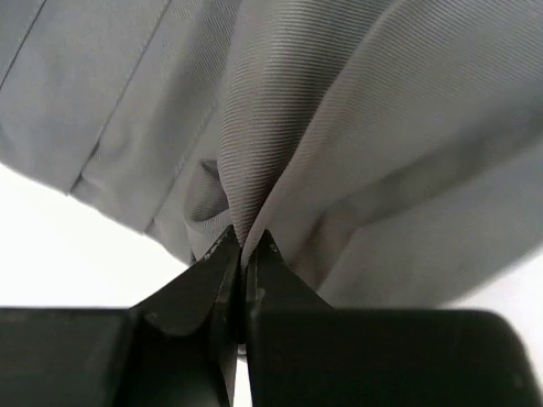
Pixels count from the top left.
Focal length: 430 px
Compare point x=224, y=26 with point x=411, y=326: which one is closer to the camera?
point x=411, y=326
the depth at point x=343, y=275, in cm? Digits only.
19.2
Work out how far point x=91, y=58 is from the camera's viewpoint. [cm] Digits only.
20.9
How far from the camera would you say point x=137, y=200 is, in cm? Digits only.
24.1
